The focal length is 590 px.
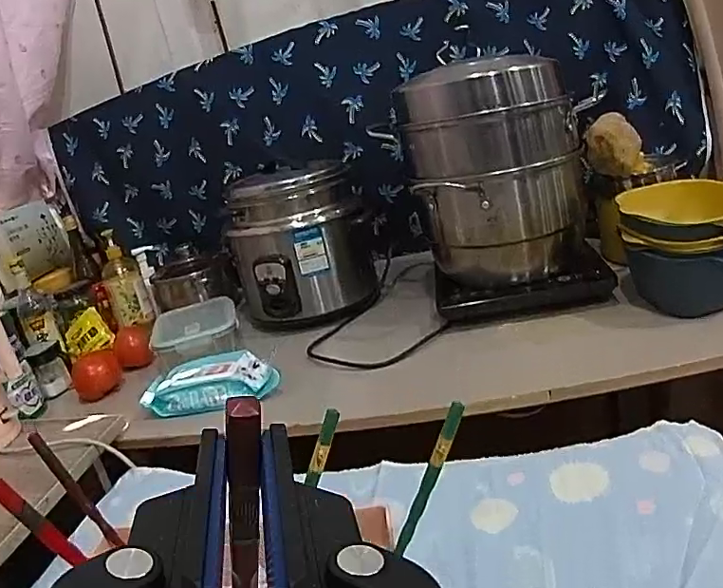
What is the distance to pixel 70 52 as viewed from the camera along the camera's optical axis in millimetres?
1265

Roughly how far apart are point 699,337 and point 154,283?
1023mm

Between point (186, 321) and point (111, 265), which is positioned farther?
point (111, 265)

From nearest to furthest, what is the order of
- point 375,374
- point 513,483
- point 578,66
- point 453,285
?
point 513,483
point 375,374
point 453,285
point 578,66

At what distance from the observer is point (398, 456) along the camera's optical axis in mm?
710

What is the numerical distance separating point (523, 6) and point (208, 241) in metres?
0.87

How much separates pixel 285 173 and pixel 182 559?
0.96 meters

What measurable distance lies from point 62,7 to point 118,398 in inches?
38.29

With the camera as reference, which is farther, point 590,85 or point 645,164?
point 590,85

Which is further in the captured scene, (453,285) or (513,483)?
(453,285)

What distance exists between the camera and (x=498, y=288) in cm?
87.1

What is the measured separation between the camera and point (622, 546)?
43.1cm

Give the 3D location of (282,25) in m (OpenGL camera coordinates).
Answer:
(-0.157, 0.600, -1.212)

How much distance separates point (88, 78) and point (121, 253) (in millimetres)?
516

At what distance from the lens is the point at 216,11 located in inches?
47.70

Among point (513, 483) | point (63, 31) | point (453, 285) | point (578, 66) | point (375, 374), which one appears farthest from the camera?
point (63, 31)

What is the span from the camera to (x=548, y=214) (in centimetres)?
82.5

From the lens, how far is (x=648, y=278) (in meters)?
0.76

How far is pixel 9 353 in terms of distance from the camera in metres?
0.69

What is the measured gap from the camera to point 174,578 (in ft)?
0.23

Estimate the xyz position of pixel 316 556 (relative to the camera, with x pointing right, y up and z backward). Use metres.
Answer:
(-0.005, -0.037, -0.078)

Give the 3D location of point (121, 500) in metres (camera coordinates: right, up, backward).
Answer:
(-0.274, -0.245, -0.621)

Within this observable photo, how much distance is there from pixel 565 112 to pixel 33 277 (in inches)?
42.40
